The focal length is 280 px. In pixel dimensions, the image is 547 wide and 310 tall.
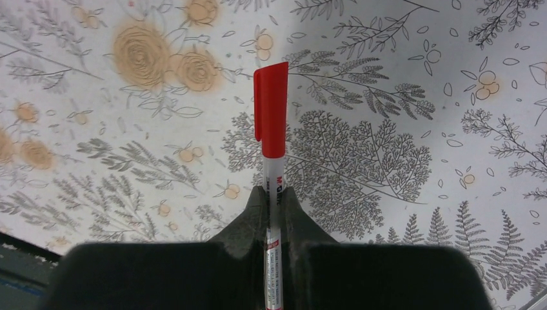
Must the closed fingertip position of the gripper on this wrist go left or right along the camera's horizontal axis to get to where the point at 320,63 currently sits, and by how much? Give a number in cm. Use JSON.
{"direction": "right", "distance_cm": 3.0}

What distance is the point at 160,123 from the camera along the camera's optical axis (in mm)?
214

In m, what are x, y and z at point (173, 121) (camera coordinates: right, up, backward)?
(-0.078, 0.028, -0.212)

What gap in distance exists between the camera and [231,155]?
0.219 meters

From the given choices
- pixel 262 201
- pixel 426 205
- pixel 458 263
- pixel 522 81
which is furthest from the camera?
pixel 426 205

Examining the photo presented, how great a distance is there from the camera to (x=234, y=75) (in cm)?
19.2

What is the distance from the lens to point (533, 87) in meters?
0.173

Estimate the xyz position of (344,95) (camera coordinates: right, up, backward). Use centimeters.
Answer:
(4.7, 4.2, -18.9)

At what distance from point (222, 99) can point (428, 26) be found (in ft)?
0.458

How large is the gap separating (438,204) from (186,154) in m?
0.202

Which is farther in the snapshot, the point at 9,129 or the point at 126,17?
the point at 9,129

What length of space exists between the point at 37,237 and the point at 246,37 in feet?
0.978

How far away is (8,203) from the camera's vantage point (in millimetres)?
271

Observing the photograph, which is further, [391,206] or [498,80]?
[391,206]

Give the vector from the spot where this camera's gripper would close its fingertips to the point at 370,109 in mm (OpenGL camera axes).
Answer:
(66, 52, -41)

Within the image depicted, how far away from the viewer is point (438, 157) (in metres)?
0.199

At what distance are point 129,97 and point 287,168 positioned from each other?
0.131m

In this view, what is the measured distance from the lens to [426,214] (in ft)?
0.721

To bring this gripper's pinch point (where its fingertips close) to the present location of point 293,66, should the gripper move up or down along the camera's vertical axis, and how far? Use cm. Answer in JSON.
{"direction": "up", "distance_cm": 7.9}

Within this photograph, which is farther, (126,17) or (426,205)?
(426,205)

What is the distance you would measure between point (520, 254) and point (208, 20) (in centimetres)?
29.8

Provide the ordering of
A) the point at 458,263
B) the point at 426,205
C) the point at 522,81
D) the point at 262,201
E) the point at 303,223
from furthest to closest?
the point at 426,205
the point at 522,81
the point at 262,201
the point at 303,223
the point at 458,263

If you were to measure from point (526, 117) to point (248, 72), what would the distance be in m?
0.186

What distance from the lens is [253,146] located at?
21.3 cm

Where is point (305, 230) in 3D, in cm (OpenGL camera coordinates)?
(0.9, -2.2, -8.7)

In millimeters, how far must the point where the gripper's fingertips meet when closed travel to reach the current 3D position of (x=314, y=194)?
82

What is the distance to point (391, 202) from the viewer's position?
0.718ft
